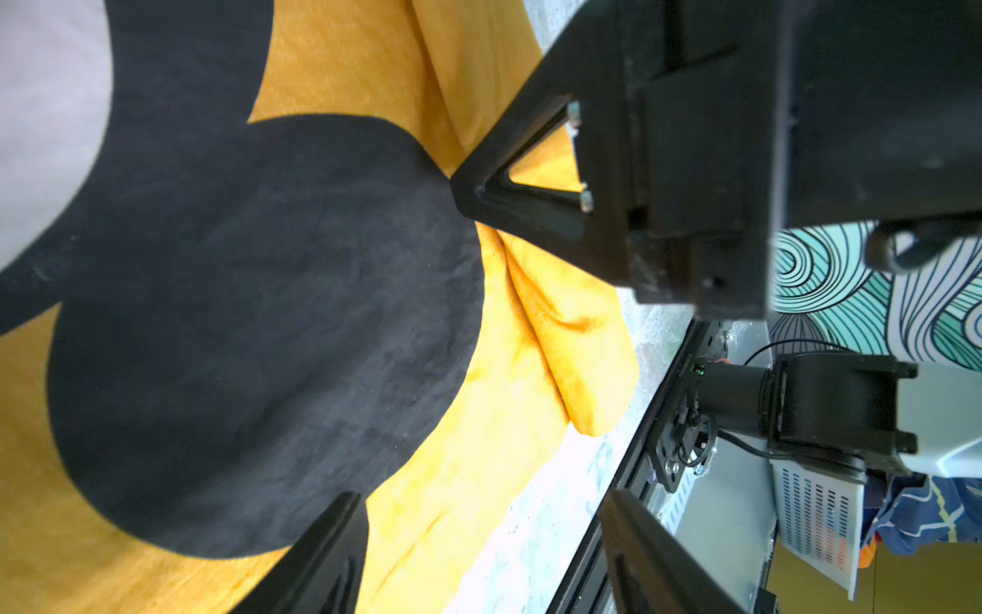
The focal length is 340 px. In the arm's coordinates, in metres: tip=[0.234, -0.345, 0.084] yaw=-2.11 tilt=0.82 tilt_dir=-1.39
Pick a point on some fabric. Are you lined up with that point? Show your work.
Fabric: pixel (274, 337)
Going straight down, the gripper lands at: (382, 435)
Gap right in the image ≈ -0.043 m
Gap up in the image ≈ 0.042 m
Image right, in the arm's axes = (cos(yaw), sin(yaw)) = (cos(-2.11), sin(-2.11)) = (-0.513, -0.858)
Image up, in the arm's axes = (-sin(yaw), cos(yaw)) = (0.858, -0.513)
Move = gap right * image right + gap up * image up = -0.043 * (-0.513, -0.858) + 0.042 * (0.858, -0.513) = (0.058, 0.015) m
New position = tip + move = (0.234, -0.345) + (0.058, 0.015) = (0.292, -0.330) m
Distance to move = sqrt(0.058^2 + 0.015^2) = 0.060 m
Lined up (within 0.02 m)? 0.060 >= 0.02, so no
